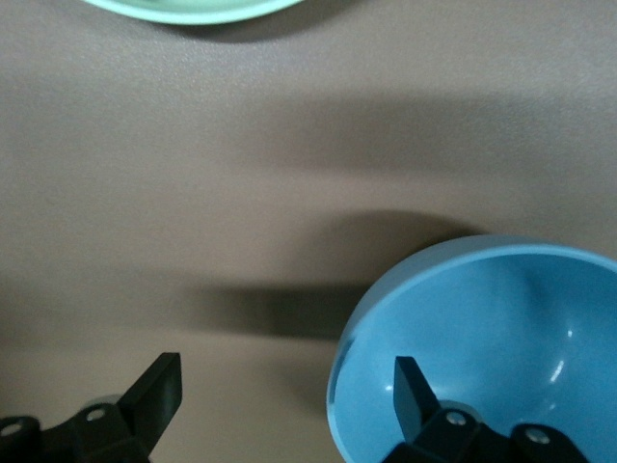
Please estimate the fingertips' distance from the blue bowl at (501, 338). In centimeters, please. A rough figure will do. Just the number.
Answer:
11
